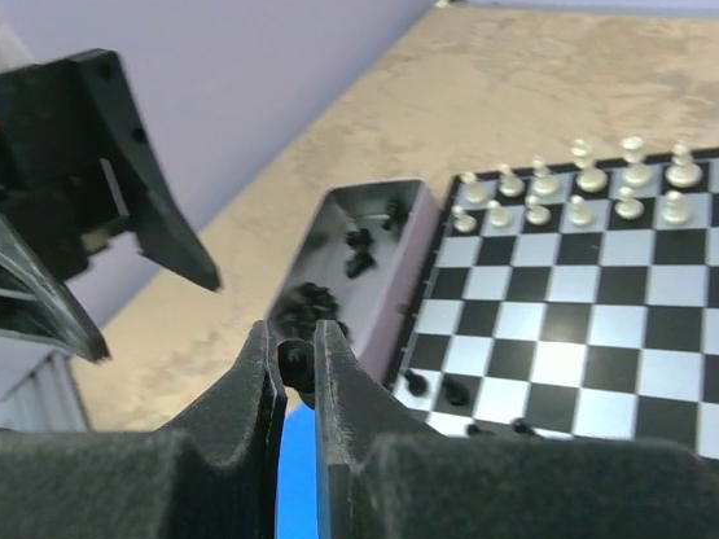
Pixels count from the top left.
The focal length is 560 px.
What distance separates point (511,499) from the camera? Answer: 0.032 metres
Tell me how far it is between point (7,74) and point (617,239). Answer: 0.394 metres
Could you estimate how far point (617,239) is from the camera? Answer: 0.423 metres
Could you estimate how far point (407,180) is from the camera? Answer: 0.522 metres
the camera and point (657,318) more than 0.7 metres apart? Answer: no
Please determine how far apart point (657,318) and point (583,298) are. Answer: 0.047 metres
